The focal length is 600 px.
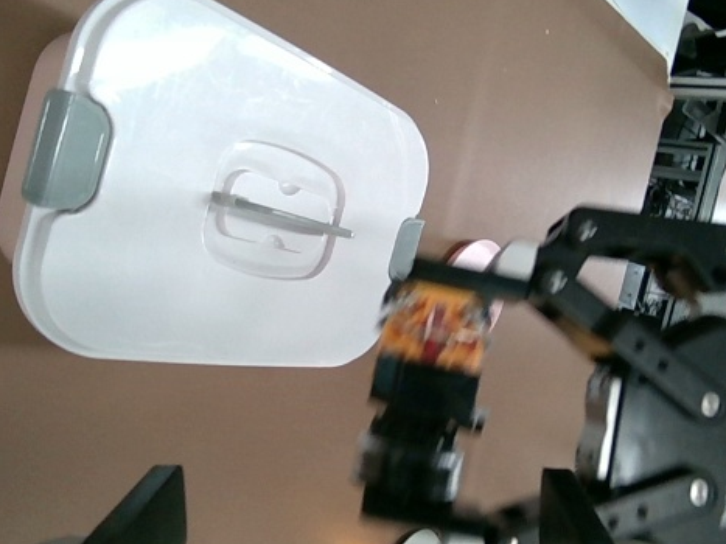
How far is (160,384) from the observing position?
598 mm

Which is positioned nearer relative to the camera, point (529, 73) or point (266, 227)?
point (266, 227)

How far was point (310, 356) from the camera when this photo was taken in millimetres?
518

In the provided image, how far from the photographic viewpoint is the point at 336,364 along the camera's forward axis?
1.784ft

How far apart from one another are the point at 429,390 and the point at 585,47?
3.311 ft

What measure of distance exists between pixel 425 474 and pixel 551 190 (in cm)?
94.5

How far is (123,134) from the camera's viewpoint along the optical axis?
14.25 inches

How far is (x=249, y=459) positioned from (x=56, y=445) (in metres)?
0.223

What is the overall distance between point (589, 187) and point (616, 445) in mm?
1089

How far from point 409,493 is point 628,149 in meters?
1.269

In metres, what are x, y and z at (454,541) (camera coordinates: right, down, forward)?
(0.031, 0.091, 0.201)

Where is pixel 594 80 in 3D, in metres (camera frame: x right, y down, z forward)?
(0.433, -0.359, 1.096)

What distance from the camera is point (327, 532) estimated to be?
0.838 m

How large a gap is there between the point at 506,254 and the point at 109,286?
0.263 meters

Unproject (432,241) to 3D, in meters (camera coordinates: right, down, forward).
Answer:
(0.100, -0.043, 0.856)

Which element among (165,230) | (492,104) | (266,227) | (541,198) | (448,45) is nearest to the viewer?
(165,230)

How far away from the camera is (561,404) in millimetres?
1339

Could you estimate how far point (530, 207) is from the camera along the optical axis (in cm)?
103.3

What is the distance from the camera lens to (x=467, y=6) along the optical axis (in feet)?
2.588

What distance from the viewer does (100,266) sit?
37.0cm

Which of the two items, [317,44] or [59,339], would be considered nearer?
[59,339]

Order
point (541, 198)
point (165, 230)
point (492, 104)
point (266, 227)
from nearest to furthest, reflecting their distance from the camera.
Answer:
point (165, 230) → point (266, 227) → point (492, 104) → point (541, 198)

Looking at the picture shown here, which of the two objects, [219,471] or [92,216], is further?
[219,471]
